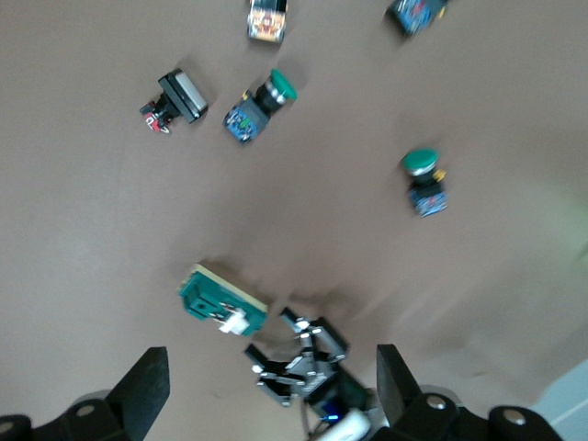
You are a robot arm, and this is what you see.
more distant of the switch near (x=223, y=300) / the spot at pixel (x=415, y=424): The switch near (x=223, y=300).
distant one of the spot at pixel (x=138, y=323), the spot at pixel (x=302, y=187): The spot at pixel (x=138, y=323).
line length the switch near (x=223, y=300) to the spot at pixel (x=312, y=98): 10.8 inches.
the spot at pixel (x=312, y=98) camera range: 15.4 inches.
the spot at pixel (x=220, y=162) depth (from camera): 16.4 inches.
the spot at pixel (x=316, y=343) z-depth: 18.2 inches.
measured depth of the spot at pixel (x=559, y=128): 16.9 inches.
